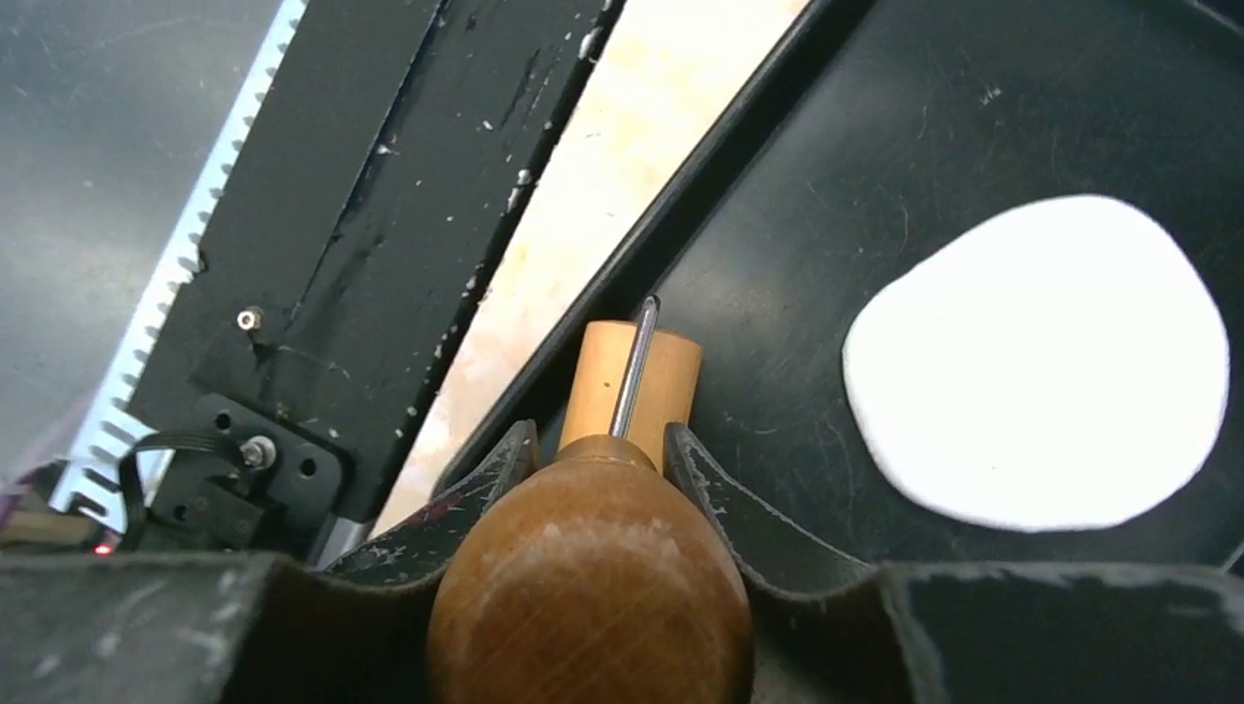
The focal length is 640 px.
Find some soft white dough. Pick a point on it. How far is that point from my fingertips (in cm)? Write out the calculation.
Where the fingertips would meet: pixel (605, 444), depth ~ 14.9 cm
Soft white dough: pixel (1039, 363), depth ~ 21.8 cm
Forward = object depth - fingertip depth = 21.8 - 14.9 = 6.9 cm
Right of the fingertips ~ 14.8 cm
Down from the fingertips ~ -1.8 cm
Distance = sqrt(forward**2 + right**2 + down**2) = sqrt(6.9**2 + 14.8**2 + (-1.8)**2) = 16.4 cm
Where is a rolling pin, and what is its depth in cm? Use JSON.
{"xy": [588, 609], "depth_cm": 6.1}
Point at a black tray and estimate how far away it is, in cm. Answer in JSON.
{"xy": [926, 113], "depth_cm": 23.1}
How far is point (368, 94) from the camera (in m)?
0.256
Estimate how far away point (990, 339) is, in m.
0.221
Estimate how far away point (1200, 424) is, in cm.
20.7
